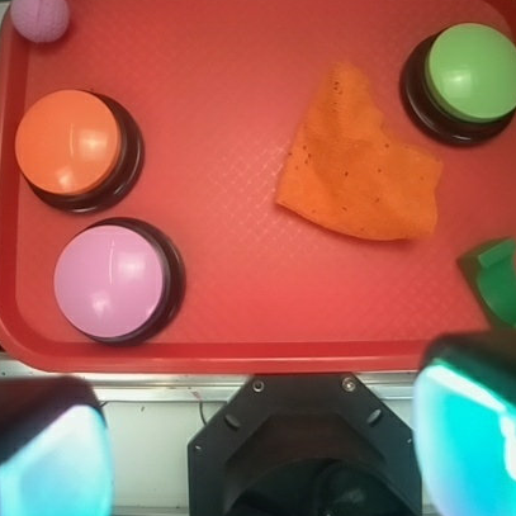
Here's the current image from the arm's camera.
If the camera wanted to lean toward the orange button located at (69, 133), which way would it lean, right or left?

left

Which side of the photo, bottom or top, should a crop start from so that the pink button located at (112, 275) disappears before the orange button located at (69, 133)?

bottom

